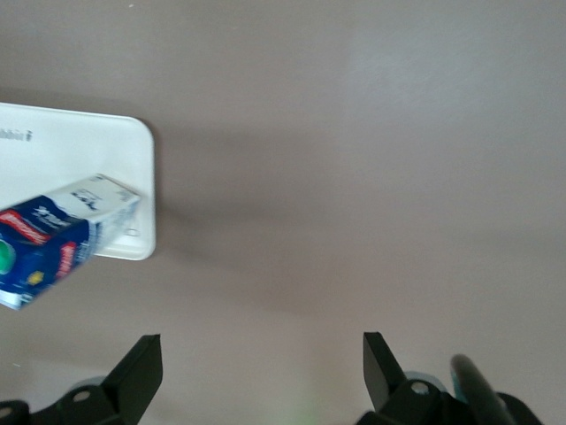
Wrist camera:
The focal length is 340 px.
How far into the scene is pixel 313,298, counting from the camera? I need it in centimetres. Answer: 53.5
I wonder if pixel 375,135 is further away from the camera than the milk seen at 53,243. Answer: yes
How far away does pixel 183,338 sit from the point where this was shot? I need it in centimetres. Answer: 58.2
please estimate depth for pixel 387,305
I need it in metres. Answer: 0.526
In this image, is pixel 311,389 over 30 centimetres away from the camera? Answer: yes
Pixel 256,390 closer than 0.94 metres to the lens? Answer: yes
